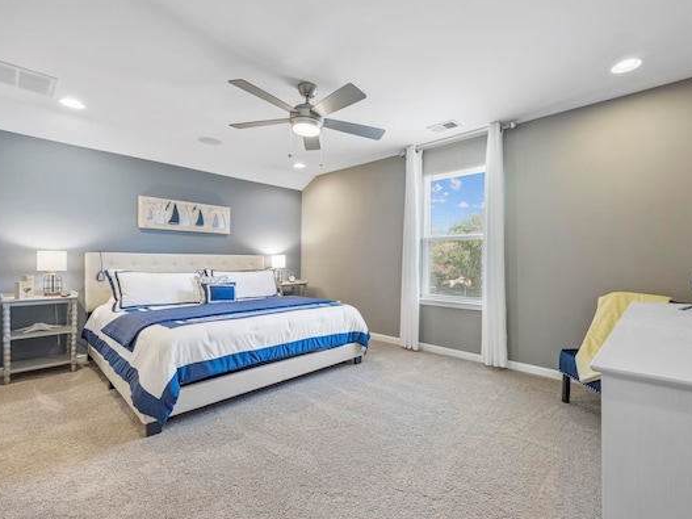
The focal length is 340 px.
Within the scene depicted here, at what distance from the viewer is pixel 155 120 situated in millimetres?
3565

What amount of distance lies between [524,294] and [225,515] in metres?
3.15

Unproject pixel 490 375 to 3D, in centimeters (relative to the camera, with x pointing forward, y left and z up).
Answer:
(336, -147, -117)

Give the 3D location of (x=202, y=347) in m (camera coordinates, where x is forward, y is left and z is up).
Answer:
(2.54, 1.04, -0.65)

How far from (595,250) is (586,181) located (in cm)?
64

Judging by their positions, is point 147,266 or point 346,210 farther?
point 346,210

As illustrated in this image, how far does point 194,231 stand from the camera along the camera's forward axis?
4.84 m

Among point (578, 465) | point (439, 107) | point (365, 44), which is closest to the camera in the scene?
point (578, 465)

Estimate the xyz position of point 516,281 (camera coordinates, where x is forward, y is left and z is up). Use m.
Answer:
(3.49, -1.81, -0.24)

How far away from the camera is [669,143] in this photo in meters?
2.63

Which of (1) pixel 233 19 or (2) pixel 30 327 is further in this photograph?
(2) pixel 30 327

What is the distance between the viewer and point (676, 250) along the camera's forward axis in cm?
258

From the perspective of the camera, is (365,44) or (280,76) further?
(280,76)

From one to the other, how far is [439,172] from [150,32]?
3140mm

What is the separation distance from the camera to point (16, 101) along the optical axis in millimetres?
3166

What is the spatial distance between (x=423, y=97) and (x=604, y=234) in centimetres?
203

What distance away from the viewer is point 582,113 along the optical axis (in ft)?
10.1

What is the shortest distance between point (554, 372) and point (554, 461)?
154cm

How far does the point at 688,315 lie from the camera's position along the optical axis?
1741mm

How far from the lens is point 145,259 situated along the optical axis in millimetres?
4362

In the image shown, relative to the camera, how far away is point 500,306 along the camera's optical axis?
11.4ft

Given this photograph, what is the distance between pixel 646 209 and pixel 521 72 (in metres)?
1.55

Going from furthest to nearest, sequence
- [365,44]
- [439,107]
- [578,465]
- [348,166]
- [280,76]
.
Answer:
[348,166]
[439,107]
[280,76]
[365,44]
[578,465]
